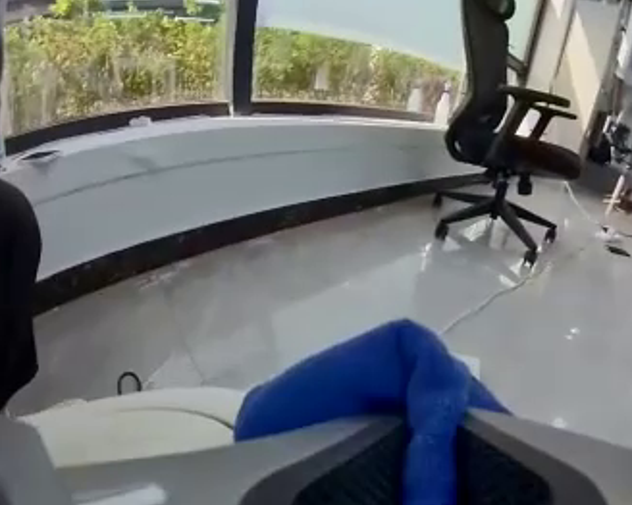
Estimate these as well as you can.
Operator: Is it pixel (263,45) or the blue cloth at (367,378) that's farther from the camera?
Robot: pixel (263,45)
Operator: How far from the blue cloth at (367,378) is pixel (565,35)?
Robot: about 317.0cm
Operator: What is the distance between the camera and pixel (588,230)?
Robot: about 120.4cm
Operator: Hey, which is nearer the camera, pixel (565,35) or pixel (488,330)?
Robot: pixel (488,330)
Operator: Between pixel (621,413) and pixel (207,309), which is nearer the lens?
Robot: pixel (621,413)
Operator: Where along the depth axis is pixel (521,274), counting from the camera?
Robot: about 85.5cm
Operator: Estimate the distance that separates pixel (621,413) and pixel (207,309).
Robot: about 105.4cm
